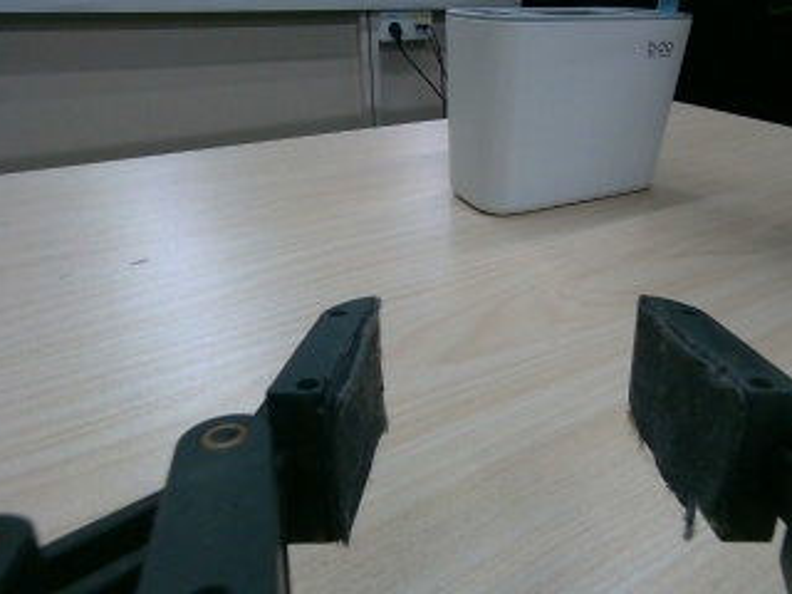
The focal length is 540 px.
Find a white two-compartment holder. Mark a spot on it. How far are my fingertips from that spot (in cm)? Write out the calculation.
Where the fingertips would meet: at (511, 332), depth ~ 11.4 cm
White two-compartment holder: at (563, 73), depth ~ 29.7 cm
Forward = object depth - fingertip depth = 29.7 - 11.4 = 18.3 cm
Right of the fingertips ~ 4.5 cm
Down from the fingertips ~ -13.2 cm
Distance = sqrt(forward**2 + right**2 + down**2) = sqrt(18.3**2 + 4.5**2 + (-13.2)**2) = 23.0 cm
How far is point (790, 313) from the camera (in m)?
0.250
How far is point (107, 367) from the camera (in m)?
0.202
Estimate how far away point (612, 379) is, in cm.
20.4
